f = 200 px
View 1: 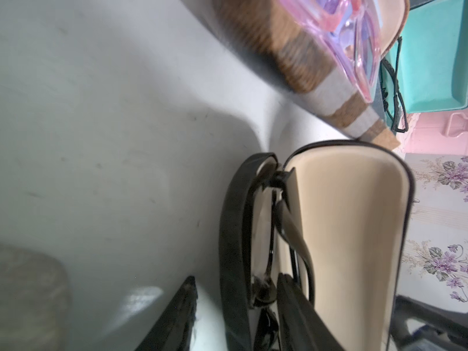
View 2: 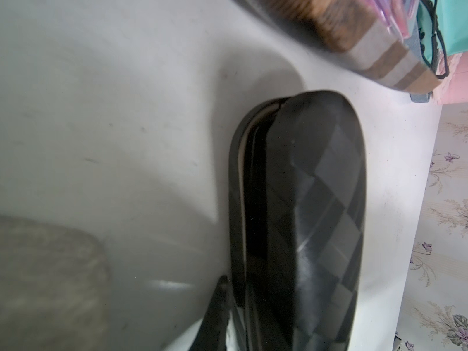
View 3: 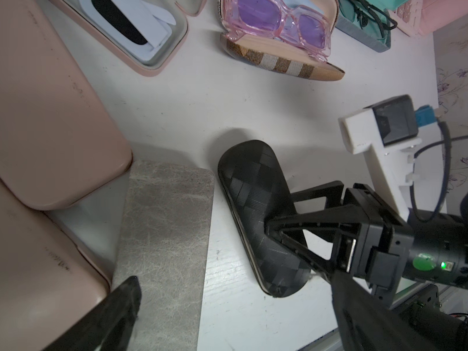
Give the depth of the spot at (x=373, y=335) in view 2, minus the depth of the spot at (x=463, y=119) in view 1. -1.8 inches
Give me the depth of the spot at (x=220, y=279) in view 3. 8.0 inches
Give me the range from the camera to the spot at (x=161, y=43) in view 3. 7.1 inches
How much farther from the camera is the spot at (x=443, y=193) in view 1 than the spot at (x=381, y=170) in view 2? 10.9 inches
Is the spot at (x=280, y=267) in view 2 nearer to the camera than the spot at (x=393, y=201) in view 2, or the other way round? the spot at (x=280, y=267) in view 2
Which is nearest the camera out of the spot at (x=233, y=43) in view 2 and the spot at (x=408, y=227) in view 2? the spot at (x=233, y=43) in view 2
